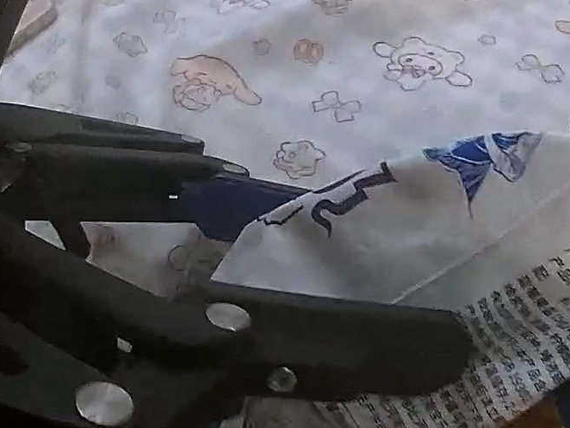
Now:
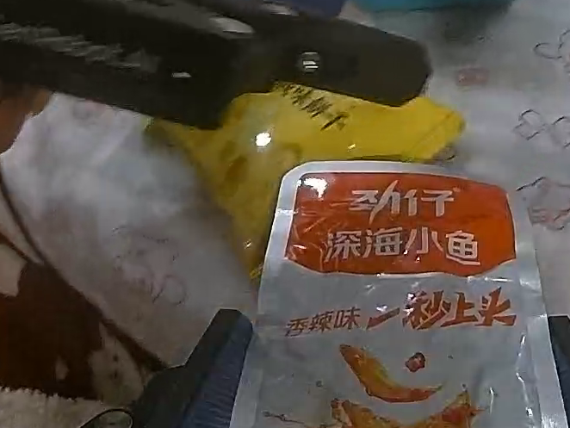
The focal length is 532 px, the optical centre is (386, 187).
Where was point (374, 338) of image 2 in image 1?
out of view
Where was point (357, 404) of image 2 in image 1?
out of view
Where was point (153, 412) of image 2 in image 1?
on the gripper
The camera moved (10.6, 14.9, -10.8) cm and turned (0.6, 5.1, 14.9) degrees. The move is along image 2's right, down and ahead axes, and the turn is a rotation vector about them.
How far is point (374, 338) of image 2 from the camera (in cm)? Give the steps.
In image 1: out of view, so can't triangulate
Depth ~ 11.2 cm
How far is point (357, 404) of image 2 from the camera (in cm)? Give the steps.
In image 1: out of view, so can't triangulate
Depth ~ 10.1 cm
